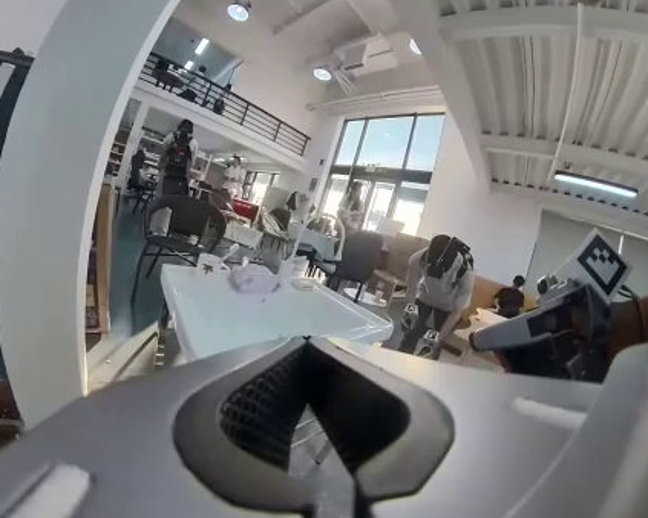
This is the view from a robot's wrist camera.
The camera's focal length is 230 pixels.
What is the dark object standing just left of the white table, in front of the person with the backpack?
It is a dark chair with a rounded back.
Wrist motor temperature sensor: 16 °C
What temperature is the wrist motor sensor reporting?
16 °C
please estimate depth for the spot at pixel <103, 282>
0.73 m
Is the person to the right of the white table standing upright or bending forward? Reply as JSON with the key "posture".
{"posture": "bending forward"}
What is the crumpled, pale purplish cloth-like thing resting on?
On the white table
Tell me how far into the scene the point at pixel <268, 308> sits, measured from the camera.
0.71 m
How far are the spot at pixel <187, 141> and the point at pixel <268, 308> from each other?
2.54 m
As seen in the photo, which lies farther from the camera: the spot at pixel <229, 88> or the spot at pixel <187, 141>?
The spot at pixel <229, 88>
